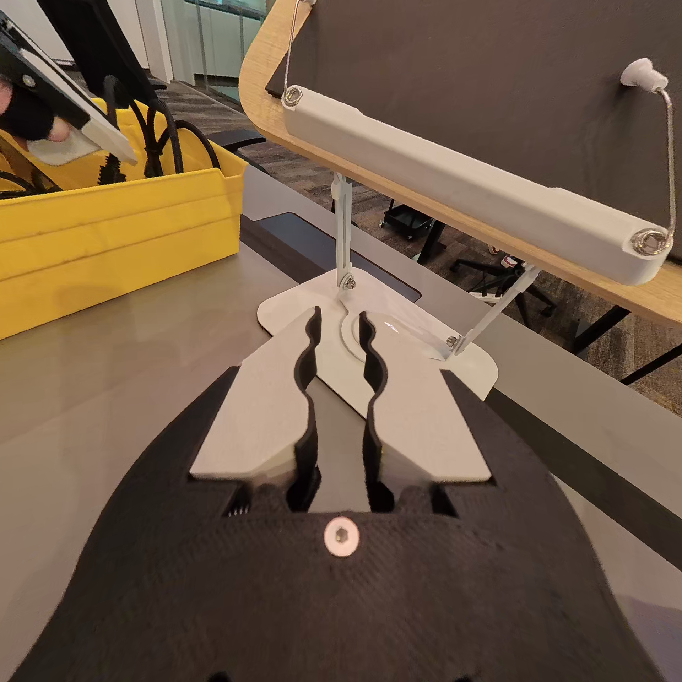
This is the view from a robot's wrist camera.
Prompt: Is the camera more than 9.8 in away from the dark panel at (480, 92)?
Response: no

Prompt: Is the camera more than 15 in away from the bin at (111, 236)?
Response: no

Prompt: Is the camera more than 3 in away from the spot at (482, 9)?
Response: yes

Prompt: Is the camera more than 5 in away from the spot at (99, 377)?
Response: yes

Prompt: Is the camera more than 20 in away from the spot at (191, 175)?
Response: no

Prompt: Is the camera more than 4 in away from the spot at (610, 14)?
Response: yes

